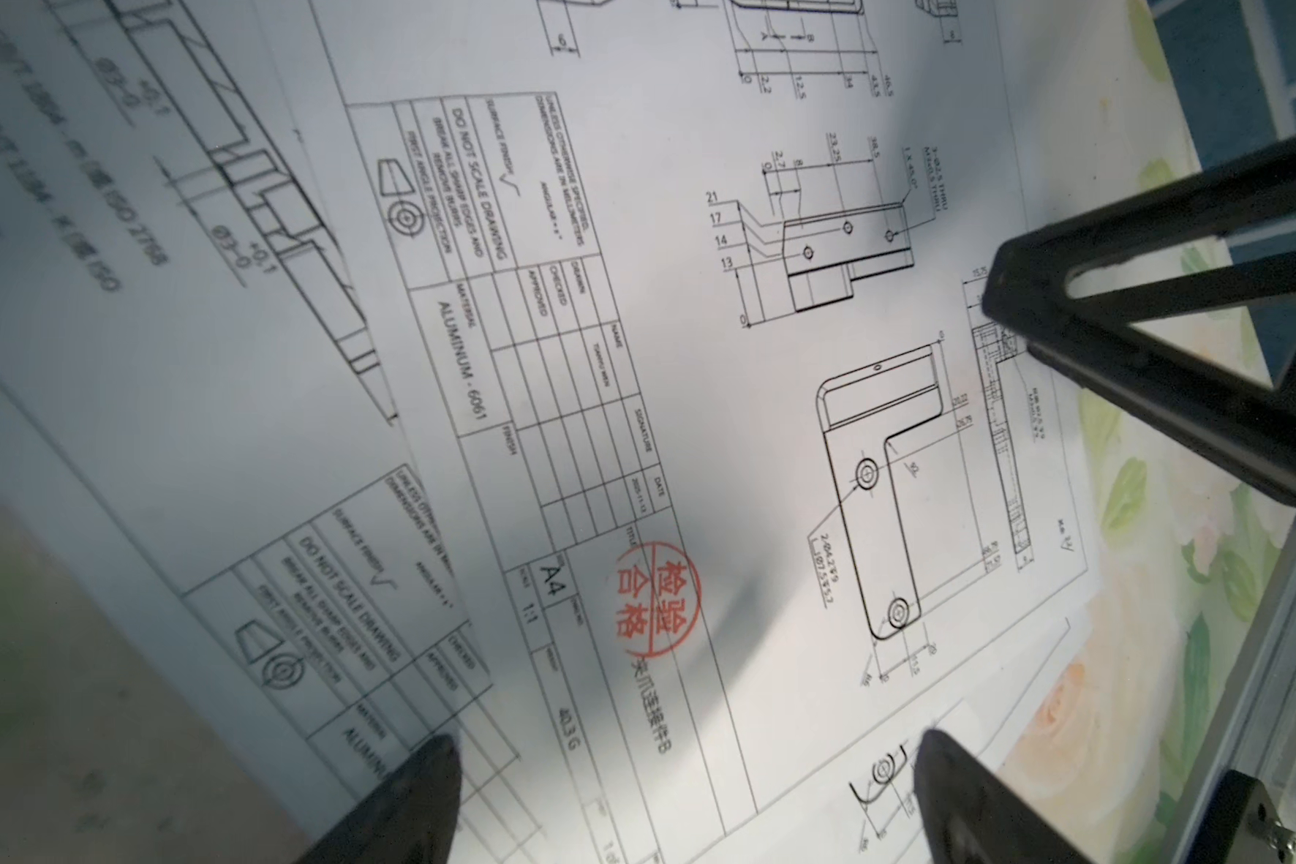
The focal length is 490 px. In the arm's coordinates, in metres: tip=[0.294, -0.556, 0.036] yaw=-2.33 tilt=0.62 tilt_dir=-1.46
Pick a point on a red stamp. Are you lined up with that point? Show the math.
Red stamp: at (657, 598)
Spot straight below the gripper: (645, 705)
Gap right in the picture ~ 0.003 m
Gap up in the picture ~ 0.022 m
Picture right, in the arm's axes = (cos(yaw), sin(yaw)) = (cos(-2.33), sin(-2.33)) = (-0.688, -0.725)
Picture up, in the arm's axes = (-sin(yaw), cos(yaw)) = (0.725, -0.688)
Move = gap right * picture right + gap up * picture up = 0.003 * (-0.688, -0.725) + 0.022 * (0.725, -0.688) = (0.014, -0.017) m
Goal = tip + move = (0.294, -0.556) + (0.014, -0.017) = (0.308, -0.573) m
Distance to move = sqrt(0.014**2 + (-0.017)**2) = 0.022 m
Lined up (within 0.02 m)? 0.022 >= 0.02, so no
